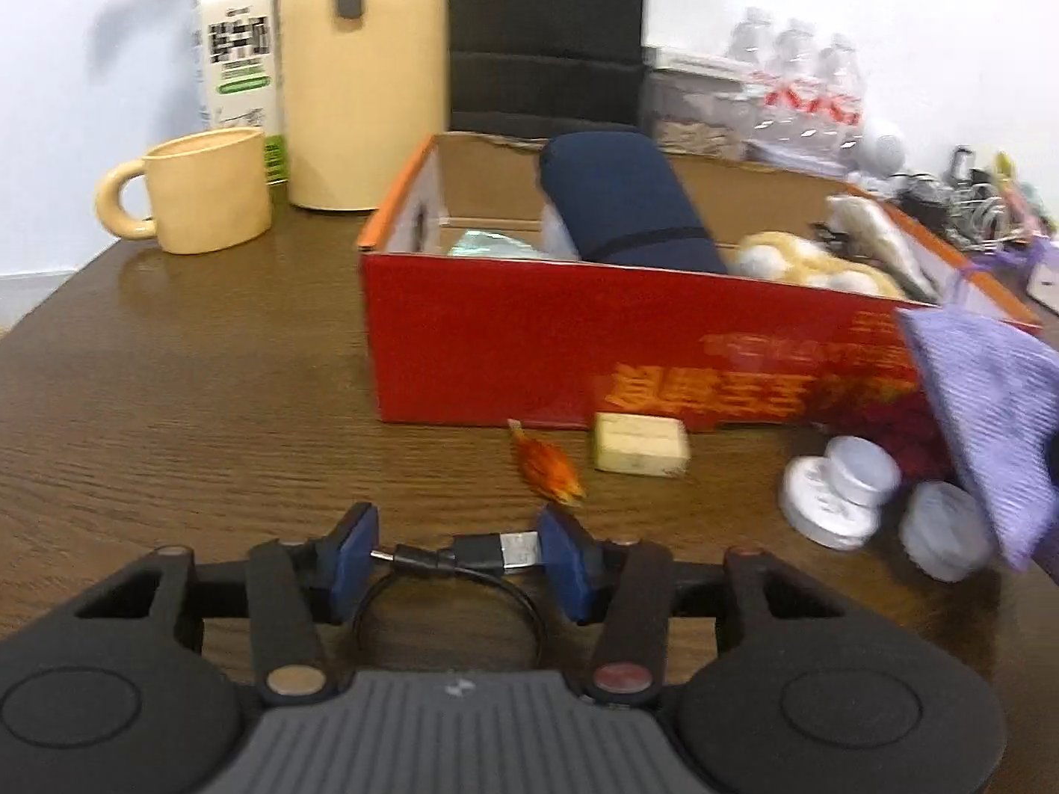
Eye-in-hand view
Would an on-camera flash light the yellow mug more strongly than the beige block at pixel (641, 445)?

no

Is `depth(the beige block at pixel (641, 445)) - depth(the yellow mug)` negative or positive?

negative

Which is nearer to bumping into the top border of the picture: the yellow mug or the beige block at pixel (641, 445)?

the yellow mug

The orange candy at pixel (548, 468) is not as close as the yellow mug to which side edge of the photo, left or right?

left

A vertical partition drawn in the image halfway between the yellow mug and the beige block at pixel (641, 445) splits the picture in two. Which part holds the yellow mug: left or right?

left

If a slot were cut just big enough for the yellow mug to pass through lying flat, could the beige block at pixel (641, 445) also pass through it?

yes

